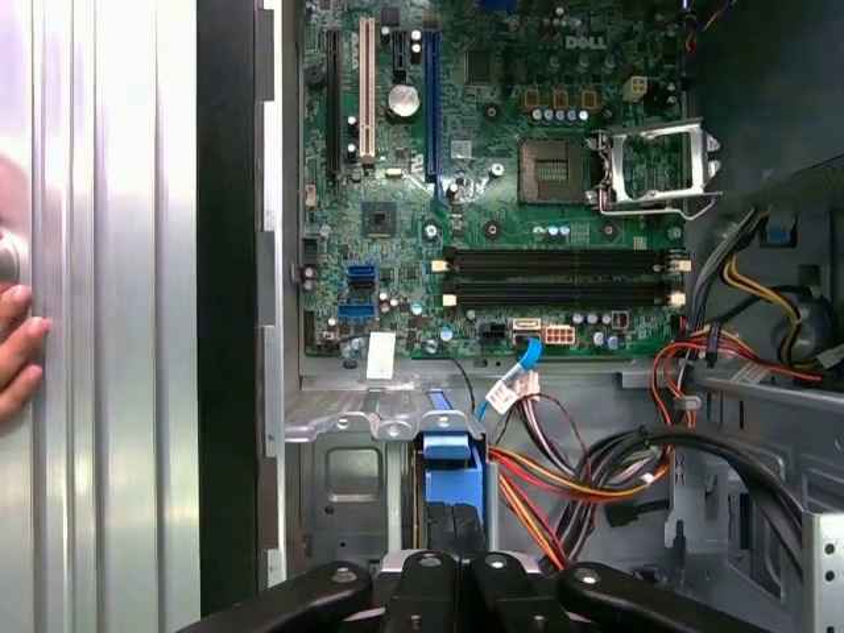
Q1. Where would the processor chip at 549,164 land, bottom or top, once the image is given a quarter-turn clockwise?
A1. bottom

Q2. Ignoring the half of the frame that the processor chip at 549,164 is in, which half remains to look at, right or left?
A2. left

